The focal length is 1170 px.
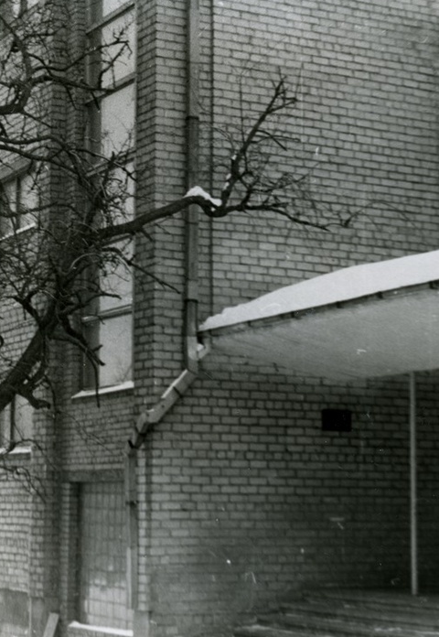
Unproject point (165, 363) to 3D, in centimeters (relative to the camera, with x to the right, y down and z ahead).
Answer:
(-56, 47, 1202)

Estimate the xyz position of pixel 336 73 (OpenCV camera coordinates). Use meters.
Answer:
(1.31, -2.75, 13.32)

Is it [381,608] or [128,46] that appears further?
[128,46]

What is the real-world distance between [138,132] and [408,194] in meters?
3.23

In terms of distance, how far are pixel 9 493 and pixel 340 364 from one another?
5835 mm

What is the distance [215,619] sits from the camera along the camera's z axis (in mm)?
11816

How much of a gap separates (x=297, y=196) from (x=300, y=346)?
2.26 metres

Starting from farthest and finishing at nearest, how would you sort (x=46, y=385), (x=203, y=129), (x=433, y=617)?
1. (x=46, y=385)
2. (x=203, y=129)
3. (x=433, y=617)

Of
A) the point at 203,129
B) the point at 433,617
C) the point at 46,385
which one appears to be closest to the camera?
the point at 433,617

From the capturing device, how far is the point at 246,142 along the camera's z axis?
11220 millimetres

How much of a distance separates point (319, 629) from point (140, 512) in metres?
2.11

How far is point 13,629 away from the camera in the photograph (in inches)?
601

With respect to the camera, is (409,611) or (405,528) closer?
(409,611)

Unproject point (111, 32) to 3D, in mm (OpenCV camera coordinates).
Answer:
(-1288, -3391, 13998)

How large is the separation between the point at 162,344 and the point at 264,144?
2.53m

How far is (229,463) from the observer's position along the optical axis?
1216 cm

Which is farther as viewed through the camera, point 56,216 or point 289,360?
point 56,216

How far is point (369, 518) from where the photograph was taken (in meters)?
12.8

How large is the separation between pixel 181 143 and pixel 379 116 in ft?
8.28

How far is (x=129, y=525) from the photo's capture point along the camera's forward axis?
11.8 meters

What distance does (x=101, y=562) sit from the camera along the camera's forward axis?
13420mm

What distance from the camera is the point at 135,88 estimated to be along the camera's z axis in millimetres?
12748

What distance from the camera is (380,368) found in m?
12.0
